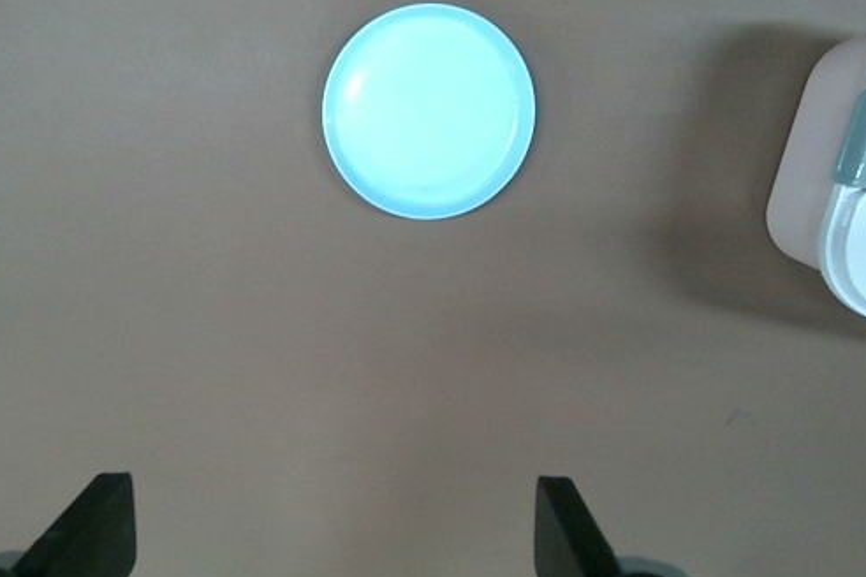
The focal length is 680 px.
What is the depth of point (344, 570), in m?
0.707
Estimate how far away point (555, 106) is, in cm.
60.9
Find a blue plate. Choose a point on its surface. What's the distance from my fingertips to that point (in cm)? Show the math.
Where the fingertips would meet: pixel (334, 515), depth: about 16.4 cm
Blue plate: pixel (428, 90), depth: about 60.6 cm
Ahead = object depth - fingertip depth = 60.6 - 16.4 = 44.2 cm
Right of the fingertips: about 5.6 cm
Down from the fingertips: about -21.1 cm
Distance = sqrt(ahead^2 + right^2 + down^2) = sqrt(44.2^2 + 5.6^2 + (-21.1)^2) = 49.3 cm
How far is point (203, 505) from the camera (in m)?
0.700
